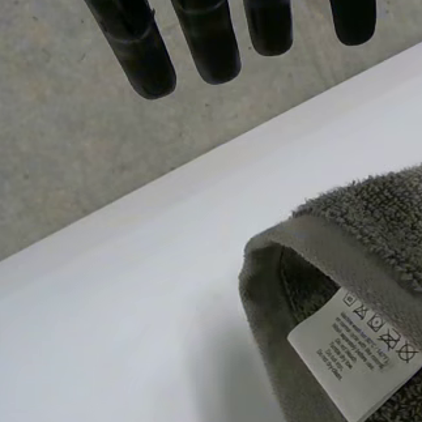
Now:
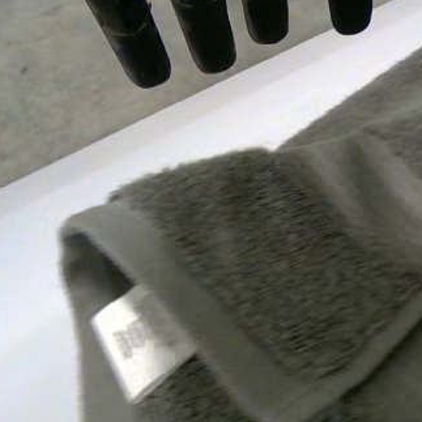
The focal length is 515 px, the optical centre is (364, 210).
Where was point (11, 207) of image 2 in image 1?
[133, 216]
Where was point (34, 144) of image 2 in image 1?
[150, 156]
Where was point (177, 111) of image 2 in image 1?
[281, 123]
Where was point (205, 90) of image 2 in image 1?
[307, 102]
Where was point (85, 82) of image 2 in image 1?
[196, 96]
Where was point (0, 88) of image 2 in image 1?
[122, 103]
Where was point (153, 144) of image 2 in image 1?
[263, 155]
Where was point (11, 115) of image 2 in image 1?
[130, 129]
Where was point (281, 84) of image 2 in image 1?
[386, 95]
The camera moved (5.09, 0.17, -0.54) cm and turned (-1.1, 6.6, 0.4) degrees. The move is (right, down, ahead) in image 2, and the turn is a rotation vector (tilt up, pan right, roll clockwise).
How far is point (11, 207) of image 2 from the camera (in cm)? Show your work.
Match in image 1: (133, 216)
Lens distortion: too large to triangulate
Depth: about 49.8 cm
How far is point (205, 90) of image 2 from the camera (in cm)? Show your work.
Match in image 1: (307, 102)
Lens distortion: small
With the camera's turn undone = (307, 102) rotated by (1.1, -6.6, -0.4) degrees = (245, 90)
Disparity in x = 245 - 205 = 40 px
Pixels from centre = 245 - 364 = -119 px
Depth = (focal length * move right - pixels from centre * move ahead) / disparity = (515 * 5.09 - (-119) * (-0.54)) / 40 = (2621.35 - 64.26) / 40 = 2557.09 / 40 = 63.9 cm
